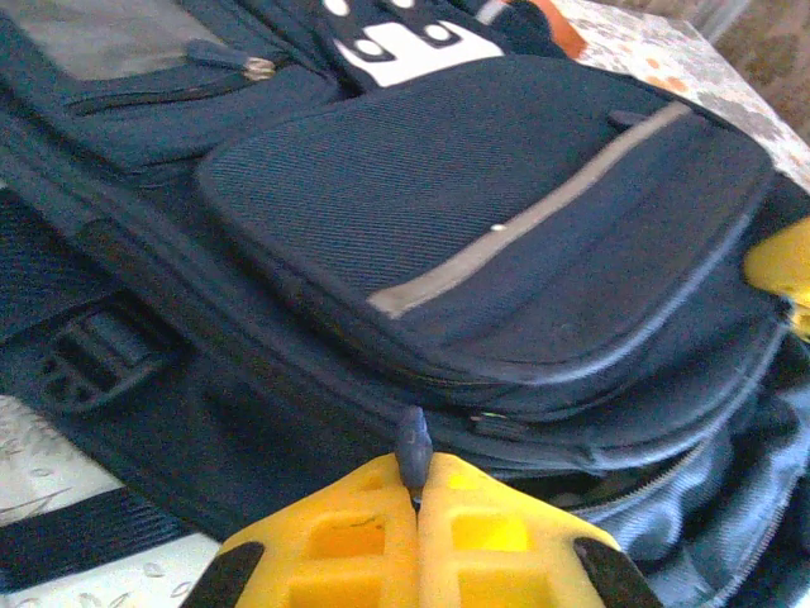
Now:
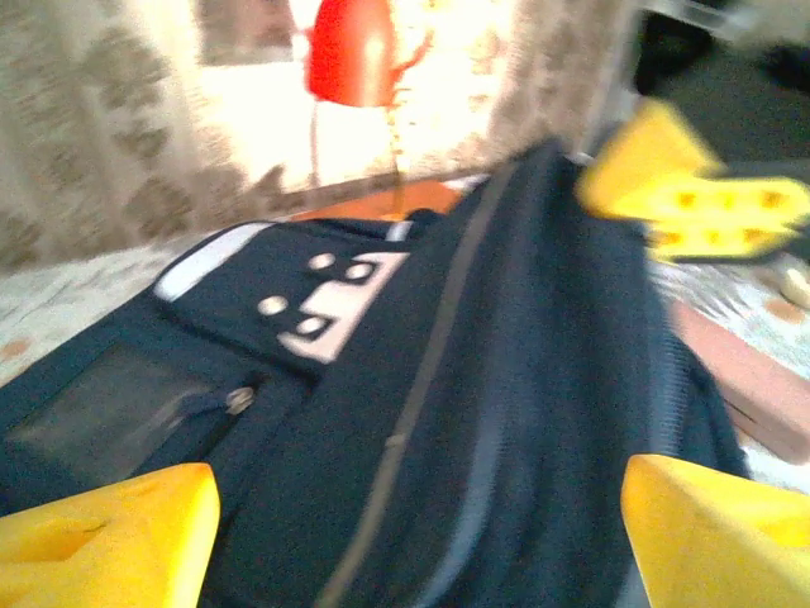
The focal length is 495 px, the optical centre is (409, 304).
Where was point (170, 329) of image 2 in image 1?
out of view
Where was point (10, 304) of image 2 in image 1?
out of view
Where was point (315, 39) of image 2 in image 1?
out of view
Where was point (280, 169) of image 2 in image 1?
out of view
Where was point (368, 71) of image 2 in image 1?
out of view
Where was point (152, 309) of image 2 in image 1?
out of view
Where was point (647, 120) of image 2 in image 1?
out of view
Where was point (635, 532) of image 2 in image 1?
on the gripper
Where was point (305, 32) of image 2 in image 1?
out of view
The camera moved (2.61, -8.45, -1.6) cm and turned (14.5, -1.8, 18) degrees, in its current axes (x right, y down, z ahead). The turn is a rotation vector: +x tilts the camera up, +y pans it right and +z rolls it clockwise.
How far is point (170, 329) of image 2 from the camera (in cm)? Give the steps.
Same point in image 1: out of view, so can't triangulate
Depth ≈ 32.7 cm
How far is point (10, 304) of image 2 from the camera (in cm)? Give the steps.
Same point in image 1: out of view, so can't triangulate
Depth ≈ 41.9 cm
